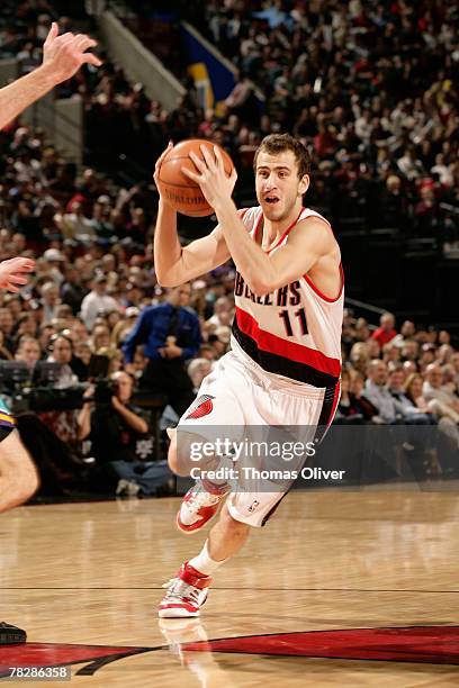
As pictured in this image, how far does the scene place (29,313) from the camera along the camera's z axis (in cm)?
1338

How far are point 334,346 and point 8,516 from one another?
5.44 metres

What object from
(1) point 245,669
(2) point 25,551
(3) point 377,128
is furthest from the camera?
(3) point 377,128

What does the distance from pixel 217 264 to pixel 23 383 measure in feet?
20.4

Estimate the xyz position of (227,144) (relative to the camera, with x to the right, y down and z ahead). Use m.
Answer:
(-0.03, -3.27, 21.08)

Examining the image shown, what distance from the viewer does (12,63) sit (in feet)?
72.3

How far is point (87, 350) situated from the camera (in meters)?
12.7

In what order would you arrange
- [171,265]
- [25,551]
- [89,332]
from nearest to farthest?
[171,265], [25,551], [89,332]

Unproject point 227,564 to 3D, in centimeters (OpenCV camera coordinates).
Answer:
(-1, 132, 769)

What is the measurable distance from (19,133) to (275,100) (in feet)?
20.9

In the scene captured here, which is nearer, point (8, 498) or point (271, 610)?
point (8, 498)

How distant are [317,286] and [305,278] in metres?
0.07

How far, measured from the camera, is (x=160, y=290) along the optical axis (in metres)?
16.0

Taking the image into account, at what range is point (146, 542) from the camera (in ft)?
28.9

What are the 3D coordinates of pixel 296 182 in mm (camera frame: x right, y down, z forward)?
(299, -720, 5746)

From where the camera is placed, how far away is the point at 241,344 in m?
5.89

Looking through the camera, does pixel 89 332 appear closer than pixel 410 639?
No

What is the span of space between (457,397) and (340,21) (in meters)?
12.2

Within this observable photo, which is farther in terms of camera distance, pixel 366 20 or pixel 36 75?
pixel 366 20

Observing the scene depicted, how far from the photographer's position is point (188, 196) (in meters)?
5.51

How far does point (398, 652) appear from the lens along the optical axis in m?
4.94

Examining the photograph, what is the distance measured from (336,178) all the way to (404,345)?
13.4 ft

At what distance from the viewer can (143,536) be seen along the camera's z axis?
361 inches
